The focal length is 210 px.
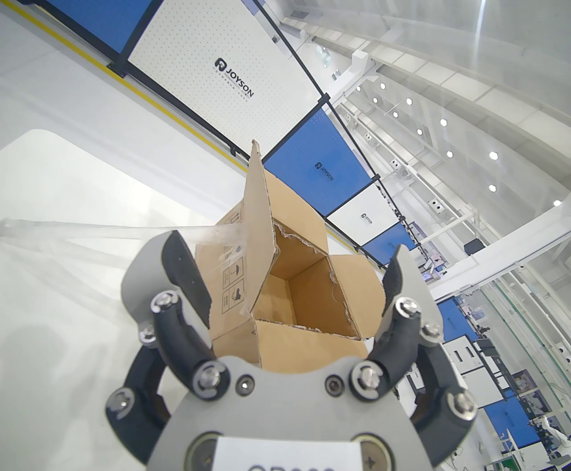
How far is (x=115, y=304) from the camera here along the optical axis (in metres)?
0.292

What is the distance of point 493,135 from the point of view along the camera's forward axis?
15.971 ft

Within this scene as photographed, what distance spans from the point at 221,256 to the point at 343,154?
268.5cm

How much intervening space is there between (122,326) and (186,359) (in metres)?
0.304

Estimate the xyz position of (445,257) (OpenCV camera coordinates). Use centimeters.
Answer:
(423.8, 57.9, 572.9)

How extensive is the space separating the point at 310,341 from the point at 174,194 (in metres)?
1.406

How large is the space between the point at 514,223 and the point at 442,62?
15.094 ft

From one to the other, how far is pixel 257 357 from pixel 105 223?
33.4 cm

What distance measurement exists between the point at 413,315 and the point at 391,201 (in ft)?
12.426

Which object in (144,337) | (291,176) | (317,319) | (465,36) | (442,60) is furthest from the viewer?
(442,60)

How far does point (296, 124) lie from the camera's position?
2.321m

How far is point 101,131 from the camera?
1215mm

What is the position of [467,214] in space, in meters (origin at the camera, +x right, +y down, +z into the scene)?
(4.896, -0.603, 5.733)

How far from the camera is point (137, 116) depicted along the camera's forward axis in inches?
60.46

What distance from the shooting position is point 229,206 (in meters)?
1.793

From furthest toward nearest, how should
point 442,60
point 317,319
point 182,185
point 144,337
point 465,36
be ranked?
point 442,60
point 465,36
point 182,185
point 317,319
point 144,337

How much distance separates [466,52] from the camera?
4394 millimetres

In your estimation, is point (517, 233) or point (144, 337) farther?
point (517, 233)

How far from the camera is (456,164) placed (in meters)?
6.079

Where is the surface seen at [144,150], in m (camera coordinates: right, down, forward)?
(-0.991, -0.577, 1.402)

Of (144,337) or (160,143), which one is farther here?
(160,143)

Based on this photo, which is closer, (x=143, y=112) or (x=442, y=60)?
(x=143, y=112)

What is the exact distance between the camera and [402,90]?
247.91 inches
